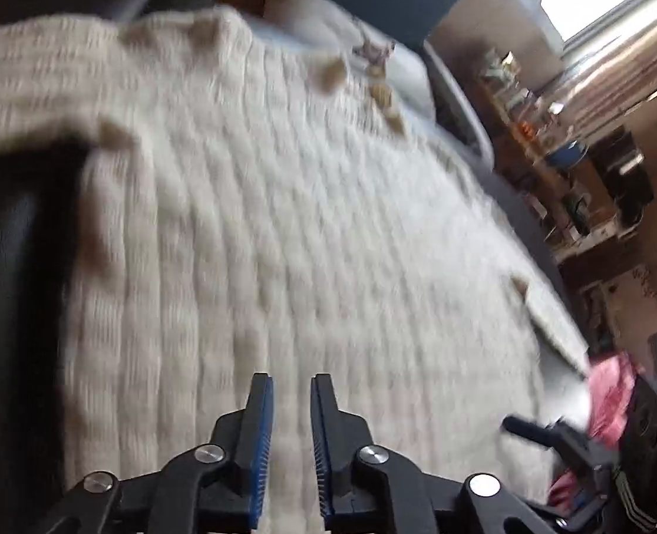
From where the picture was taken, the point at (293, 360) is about 0.170 meters away.
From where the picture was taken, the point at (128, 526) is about 0.056 meters away.
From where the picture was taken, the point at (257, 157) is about 0.216 meters away.
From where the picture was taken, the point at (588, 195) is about 1.668 meters away.
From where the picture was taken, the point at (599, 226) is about 1.805 meters away.
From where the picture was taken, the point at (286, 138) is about 0.249 meters away.
